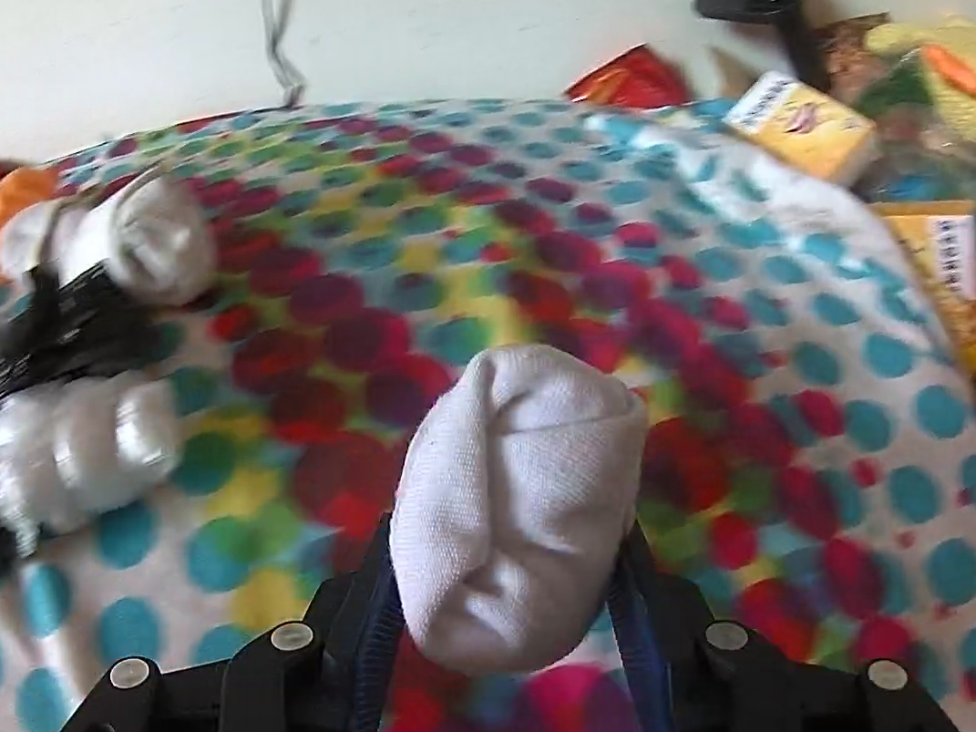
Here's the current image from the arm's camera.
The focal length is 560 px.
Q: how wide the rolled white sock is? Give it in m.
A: 0.039
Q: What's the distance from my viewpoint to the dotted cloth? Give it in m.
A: 0.216
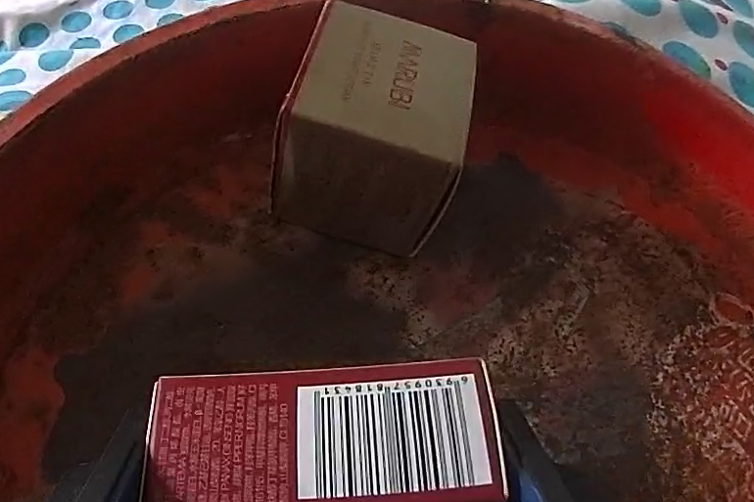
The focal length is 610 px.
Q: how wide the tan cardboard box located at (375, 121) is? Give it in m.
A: 0.042
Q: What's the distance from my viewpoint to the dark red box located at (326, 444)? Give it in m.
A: 0.098
